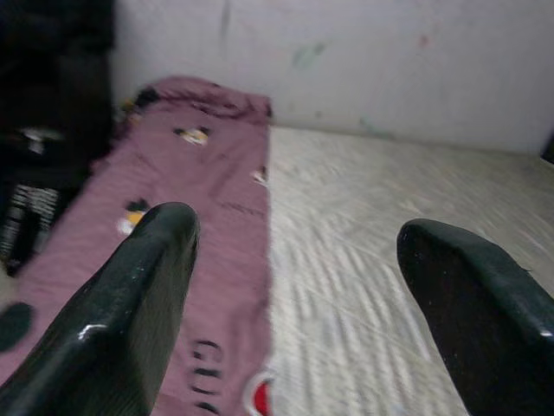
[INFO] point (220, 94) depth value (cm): 124.7
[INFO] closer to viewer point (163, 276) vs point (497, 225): point (163, 276)
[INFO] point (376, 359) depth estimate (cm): 54.4
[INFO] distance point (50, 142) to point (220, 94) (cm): 54.7
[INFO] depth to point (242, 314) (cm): 54.1
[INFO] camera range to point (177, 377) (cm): 44.4
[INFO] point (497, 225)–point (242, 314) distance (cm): 78.5
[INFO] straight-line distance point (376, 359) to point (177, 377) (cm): 29.6
